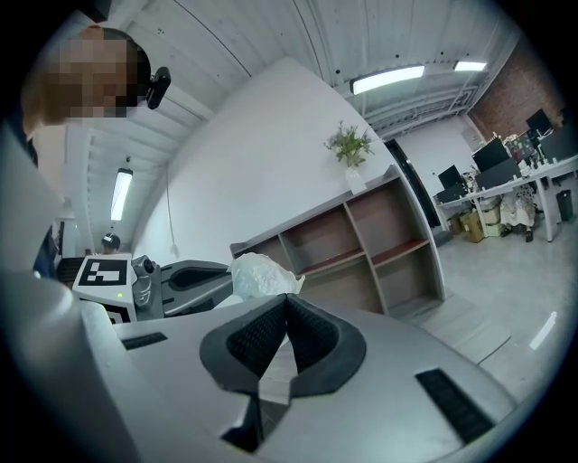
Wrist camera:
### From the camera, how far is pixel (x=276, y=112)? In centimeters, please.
Approximately 81 centimeters

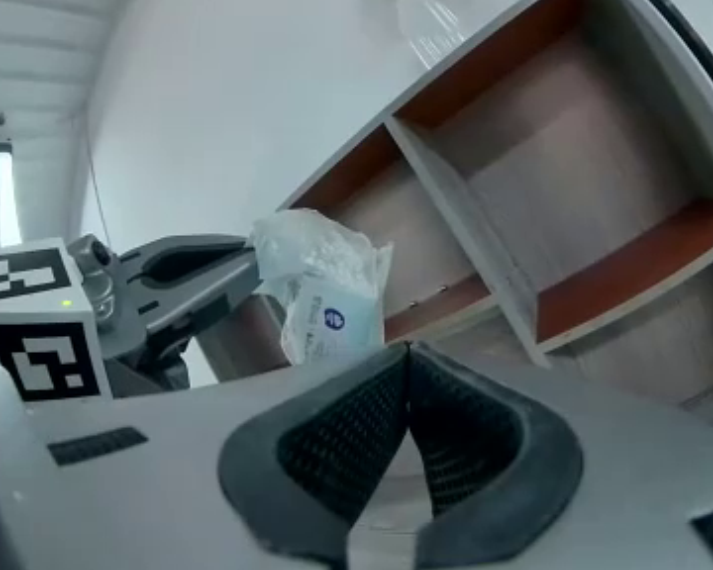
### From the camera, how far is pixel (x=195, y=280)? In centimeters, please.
Approximately 20 centimeters

